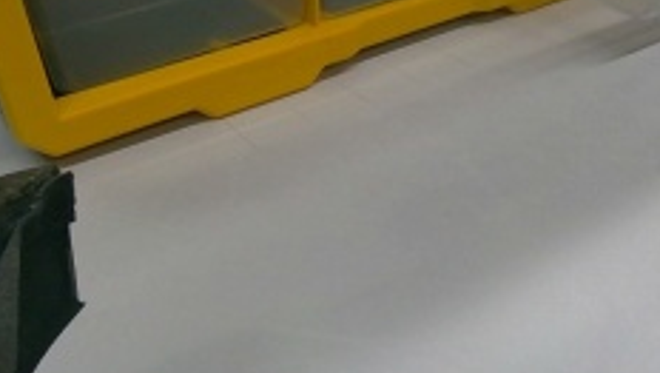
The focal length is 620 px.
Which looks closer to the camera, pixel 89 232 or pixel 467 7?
pixel 89 232

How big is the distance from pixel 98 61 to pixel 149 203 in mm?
61

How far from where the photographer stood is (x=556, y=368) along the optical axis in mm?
169

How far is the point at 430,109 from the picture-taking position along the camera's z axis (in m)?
0.28

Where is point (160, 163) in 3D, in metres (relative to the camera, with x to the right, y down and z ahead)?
(-0.068, -0.009, 0.245)

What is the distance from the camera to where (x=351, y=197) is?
227 mm

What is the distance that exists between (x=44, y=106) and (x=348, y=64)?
14.8 centimetres

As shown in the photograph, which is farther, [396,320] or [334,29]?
[334,29]

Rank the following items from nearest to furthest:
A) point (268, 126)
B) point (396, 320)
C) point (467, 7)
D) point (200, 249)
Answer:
point (396, 320)
point (200, 249)
point (268, 126)
point (467, 7)

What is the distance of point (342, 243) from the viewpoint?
0.21 m

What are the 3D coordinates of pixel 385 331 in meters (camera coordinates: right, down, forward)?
(0.016, 0.041, 0.179)

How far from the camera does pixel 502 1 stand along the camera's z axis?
1.117 feet

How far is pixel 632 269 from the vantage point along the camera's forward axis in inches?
7.77

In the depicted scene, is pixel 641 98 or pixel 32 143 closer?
pixel 32 143

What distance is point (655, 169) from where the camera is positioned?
0.24 metres

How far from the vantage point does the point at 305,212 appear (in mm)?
221

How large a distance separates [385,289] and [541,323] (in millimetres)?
46

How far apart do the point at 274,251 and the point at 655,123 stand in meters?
0.17

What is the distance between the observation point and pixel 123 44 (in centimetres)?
23.9

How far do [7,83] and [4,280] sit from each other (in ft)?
0.53

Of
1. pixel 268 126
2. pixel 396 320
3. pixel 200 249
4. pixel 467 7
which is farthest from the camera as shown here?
pixel 467 7

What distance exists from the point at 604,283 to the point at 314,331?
90 millimetres

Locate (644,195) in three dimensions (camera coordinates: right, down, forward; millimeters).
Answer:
(113, 3, 226)
